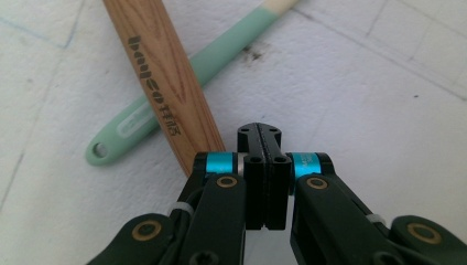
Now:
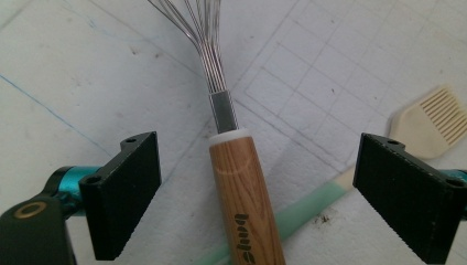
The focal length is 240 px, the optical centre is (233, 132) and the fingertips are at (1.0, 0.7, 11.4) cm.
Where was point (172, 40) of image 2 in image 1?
out of view
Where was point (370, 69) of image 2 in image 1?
out of view
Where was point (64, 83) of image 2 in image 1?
out of view
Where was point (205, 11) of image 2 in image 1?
out of view
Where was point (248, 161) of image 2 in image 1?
out of view
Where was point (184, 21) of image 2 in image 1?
out of view
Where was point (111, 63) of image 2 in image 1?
out of view
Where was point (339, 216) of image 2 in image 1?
[274, 51]
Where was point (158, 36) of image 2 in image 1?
out of view
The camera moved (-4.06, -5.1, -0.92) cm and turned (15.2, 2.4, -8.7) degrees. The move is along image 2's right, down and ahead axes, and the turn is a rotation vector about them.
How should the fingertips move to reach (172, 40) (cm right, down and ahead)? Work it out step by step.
In image 1: out of view, so can't triangulate
Estimated depth ≈ 14.2 cm
Right of the camera = (x − centre x) × depth ÷ focal length = (172 − 233) × 14.2 ÷ 240 = -3.6 cm
Down from the camera = (y − centre y) × depth ÷ focal length = (40 − 132) × 14.2 ÷ 240 = -5.4 cm
Offset = (right, down, depth) − fingertips = (-3.6, -5.4, 14.2) − (1.0, 0.7, 11.4) = (-4.6, -6.1, 2.8) cm
Between the fingers? no
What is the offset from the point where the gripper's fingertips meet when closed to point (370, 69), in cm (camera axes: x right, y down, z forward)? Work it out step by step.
In image 1: out of view, so can't triangulate
Estimated depth ≈ 15.0 cm
Right of the camera = (x − centre x) × depth ÷ focal length = (370 − 233) × 15.0 ÷ 240 = 8.6 cm
Down from the camera = (y − centre y) × depth ÷ focal length = (69 − 132) × 15.0 ÷ 240 = -3.9 cm
Offset = (right, down, depth) − fingertips = (8.6, -3.9, 15.0) − (1.0, 0.7, 11.4) = (7.6, -4.6, 3.6) cm
Between the fingers? no
